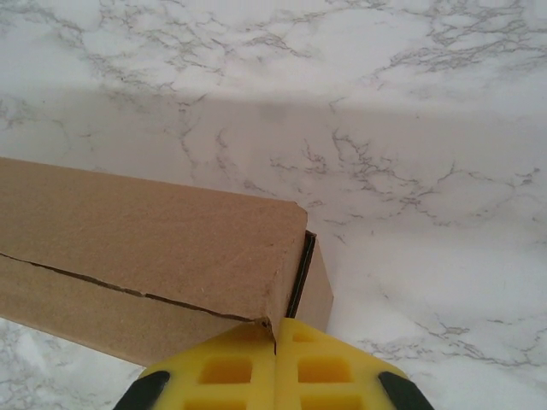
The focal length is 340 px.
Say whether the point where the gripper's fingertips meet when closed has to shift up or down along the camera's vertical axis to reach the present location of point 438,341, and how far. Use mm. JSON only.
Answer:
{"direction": "down", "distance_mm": 55}

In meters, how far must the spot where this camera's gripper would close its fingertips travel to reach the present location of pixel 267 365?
0.03

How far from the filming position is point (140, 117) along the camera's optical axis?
325mm

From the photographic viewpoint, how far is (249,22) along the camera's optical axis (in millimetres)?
320

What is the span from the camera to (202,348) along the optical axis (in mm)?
74

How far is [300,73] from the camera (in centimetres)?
29.5

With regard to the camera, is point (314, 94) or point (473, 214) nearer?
point (473, 214)

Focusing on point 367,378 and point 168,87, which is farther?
point 168,87

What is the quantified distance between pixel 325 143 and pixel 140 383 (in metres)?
0.24

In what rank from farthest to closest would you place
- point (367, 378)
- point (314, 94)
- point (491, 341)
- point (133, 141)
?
point (133, 141), point (314, 94), point (491, 341), point (367, 378)

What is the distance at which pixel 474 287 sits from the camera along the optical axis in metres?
0.23

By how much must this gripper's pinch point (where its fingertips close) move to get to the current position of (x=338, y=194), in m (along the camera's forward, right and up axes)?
(0.171, 0.051, 0.047)

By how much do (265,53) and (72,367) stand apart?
0.32 m

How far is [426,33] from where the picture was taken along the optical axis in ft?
0.91

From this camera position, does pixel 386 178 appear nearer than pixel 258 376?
No

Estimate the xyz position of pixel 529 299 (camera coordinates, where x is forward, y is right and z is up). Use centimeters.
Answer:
(22.0, 16.9, -6.0)

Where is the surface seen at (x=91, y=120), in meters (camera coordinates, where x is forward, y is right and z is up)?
(0.338, -0.183, 0.089)

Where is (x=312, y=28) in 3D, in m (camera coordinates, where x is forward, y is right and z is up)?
(0.302, 0.035, 0.162)

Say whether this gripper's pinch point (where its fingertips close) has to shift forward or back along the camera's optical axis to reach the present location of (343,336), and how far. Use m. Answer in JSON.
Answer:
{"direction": "forward", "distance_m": 0.148}

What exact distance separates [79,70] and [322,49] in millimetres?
258

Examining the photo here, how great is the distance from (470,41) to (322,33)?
0.395 feet

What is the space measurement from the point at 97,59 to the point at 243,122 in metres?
0.19

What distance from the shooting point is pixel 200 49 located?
326 millimetres

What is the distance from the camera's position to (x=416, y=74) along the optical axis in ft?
0.89

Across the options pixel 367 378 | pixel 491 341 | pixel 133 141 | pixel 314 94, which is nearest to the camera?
pixel 367 378

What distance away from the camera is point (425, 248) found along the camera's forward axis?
241mm

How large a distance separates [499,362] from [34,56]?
52.3 centimetres
